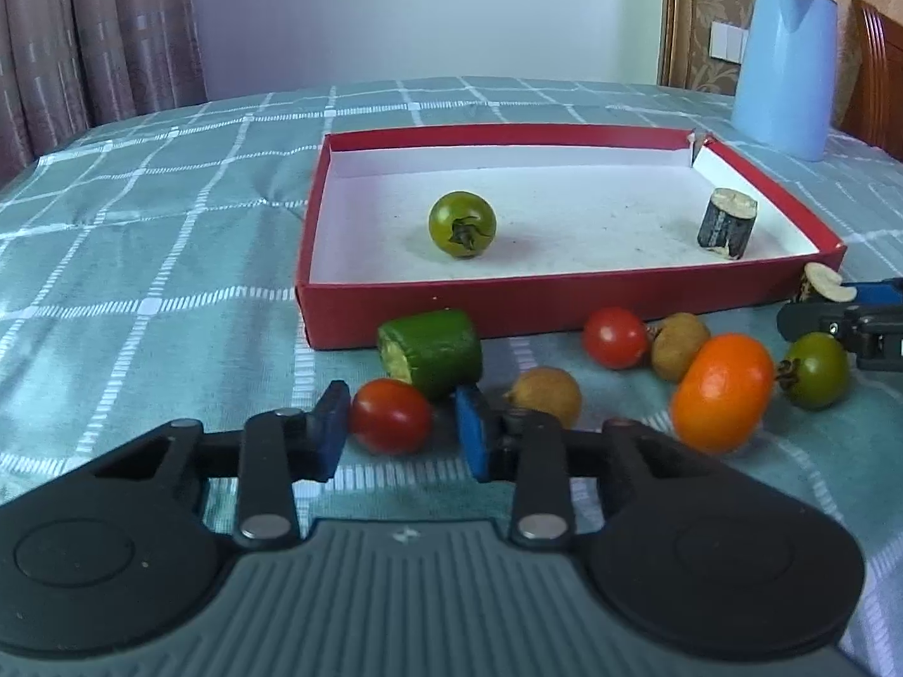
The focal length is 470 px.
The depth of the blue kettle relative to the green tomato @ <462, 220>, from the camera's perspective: farther.
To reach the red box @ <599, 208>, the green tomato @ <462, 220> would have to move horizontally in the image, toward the right.
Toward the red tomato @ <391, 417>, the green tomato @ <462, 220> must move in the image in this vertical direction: down.
